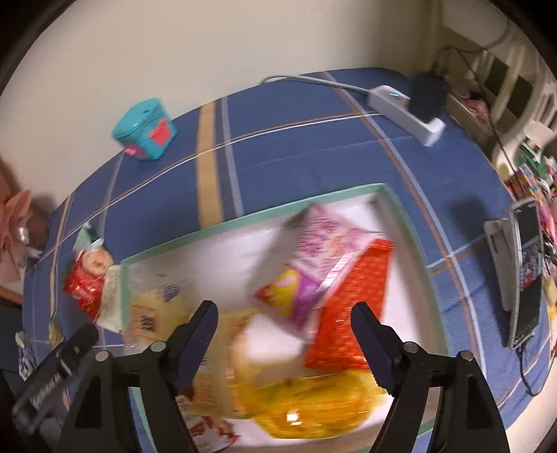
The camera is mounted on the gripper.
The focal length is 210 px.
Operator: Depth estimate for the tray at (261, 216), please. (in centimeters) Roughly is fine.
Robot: roughly 19 cm
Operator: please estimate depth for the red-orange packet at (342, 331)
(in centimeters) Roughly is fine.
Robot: roughly 16 cm
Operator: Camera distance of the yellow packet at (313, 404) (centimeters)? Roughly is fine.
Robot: roughly 11 cm
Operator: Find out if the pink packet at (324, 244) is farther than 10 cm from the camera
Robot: yes
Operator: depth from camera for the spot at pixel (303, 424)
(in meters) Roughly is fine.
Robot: roughly 0.11 m
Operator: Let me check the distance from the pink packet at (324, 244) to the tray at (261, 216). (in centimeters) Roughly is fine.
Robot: roughly 7 cm
